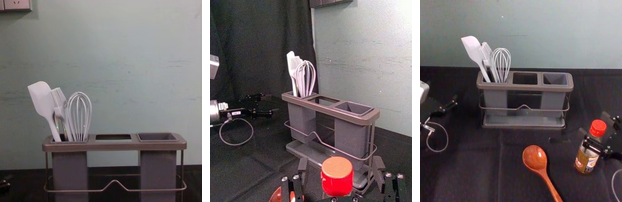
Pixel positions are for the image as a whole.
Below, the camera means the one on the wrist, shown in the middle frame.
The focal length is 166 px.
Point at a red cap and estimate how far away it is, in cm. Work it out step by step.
Pixel: (337, 174)
Edges: (320, 176), (353, 176)
Size in the image = 353 - 320 = 33 px
Actual size: about 2.9 cm
Distance from the camera = focal length * actual size / size in the image = 166 * 2.9 / 33 = 14.6 cm
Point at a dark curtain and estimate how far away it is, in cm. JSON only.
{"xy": [258, 50], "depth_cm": 86.0}
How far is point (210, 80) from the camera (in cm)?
74.3
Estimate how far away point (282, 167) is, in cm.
39.5
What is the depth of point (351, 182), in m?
0.147
